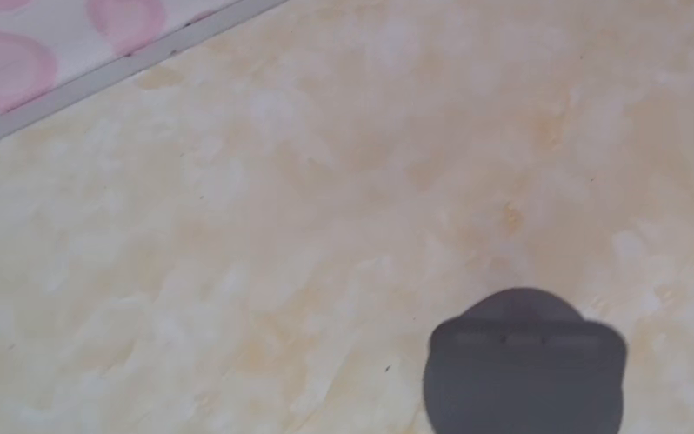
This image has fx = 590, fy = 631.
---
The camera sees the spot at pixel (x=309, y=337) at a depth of 0.282 m.
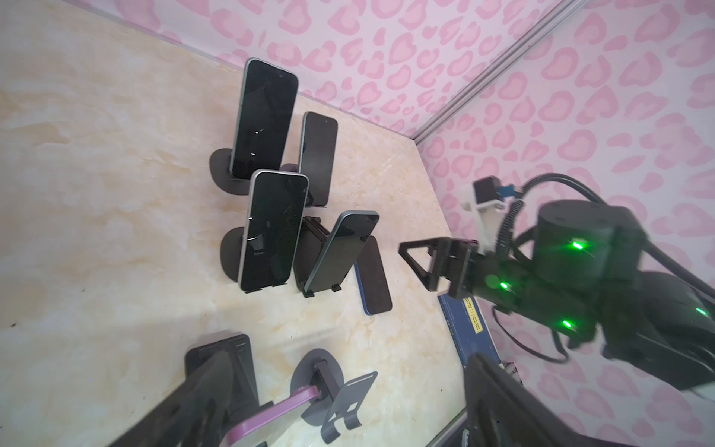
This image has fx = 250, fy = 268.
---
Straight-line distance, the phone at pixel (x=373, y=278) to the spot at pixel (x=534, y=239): 0.294 m.
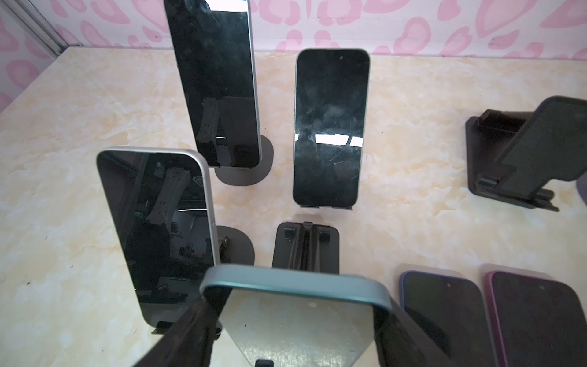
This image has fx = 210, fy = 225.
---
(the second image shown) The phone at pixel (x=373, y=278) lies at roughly 0.492 m from the camera.
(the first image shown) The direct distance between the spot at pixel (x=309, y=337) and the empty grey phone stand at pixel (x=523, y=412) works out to 0.129 m.
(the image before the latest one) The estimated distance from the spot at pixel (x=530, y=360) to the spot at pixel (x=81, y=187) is 0.971 m.
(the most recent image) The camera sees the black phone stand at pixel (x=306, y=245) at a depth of 0.190 m.
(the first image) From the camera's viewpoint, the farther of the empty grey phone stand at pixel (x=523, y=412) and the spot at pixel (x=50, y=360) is the spot at pixel (x=50, y=360).
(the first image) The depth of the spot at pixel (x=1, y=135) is 0.380 m.
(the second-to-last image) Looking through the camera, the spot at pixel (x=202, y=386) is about 0.076 m away.
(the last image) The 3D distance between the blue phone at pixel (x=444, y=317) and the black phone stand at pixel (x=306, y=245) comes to 0.139 m.
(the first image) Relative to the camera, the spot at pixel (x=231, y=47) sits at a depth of 0.354 m.
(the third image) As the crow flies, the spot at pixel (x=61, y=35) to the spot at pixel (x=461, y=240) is 0.863 m.
